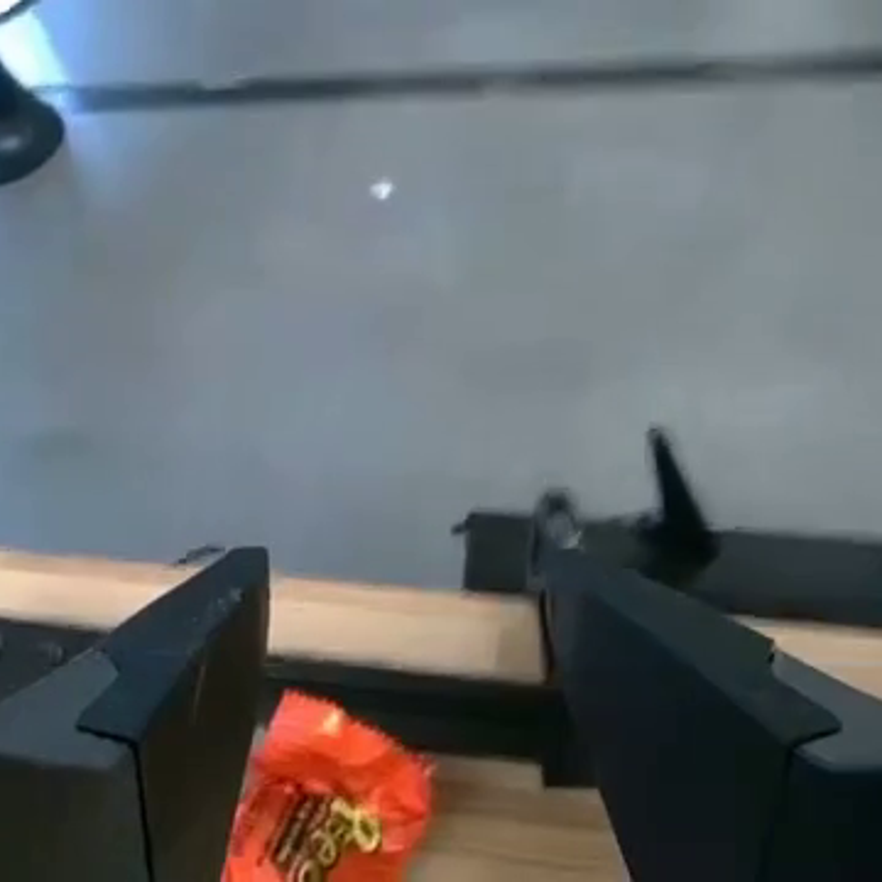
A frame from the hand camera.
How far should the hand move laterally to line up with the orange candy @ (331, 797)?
15 mm to the left.
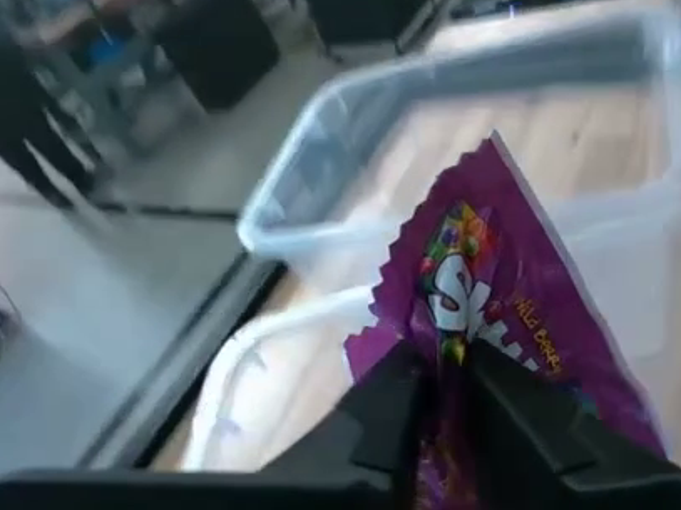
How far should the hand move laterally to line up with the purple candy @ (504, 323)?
10 mm to the right.
